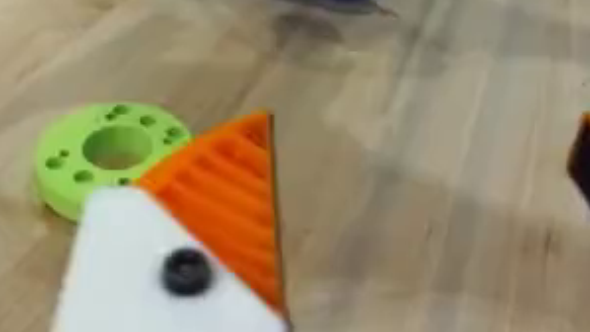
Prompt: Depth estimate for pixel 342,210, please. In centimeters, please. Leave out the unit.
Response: 40.6

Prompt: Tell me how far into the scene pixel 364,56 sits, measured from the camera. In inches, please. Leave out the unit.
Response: 20.9

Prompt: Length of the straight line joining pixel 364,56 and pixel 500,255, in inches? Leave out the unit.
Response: 7.7

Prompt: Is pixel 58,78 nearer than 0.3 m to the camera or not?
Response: No.

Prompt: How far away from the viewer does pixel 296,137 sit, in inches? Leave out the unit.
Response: 17.7

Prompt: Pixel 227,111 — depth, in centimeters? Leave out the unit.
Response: 46.0

